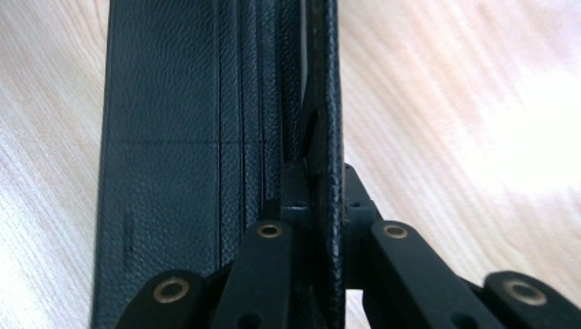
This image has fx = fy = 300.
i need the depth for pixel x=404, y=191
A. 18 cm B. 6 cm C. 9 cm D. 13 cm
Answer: A
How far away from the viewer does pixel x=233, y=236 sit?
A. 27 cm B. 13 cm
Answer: B
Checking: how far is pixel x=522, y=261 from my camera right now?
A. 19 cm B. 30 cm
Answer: A
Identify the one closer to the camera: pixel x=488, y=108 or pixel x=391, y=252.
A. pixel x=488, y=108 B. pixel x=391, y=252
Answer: B
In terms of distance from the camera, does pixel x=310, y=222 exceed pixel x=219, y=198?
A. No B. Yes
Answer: A
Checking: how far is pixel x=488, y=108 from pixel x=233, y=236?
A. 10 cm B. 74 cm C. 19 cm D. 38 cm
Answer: C
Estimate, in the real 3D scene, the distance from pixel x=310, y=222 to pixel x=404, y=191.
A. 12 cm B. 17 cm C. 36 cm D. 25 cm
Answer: A
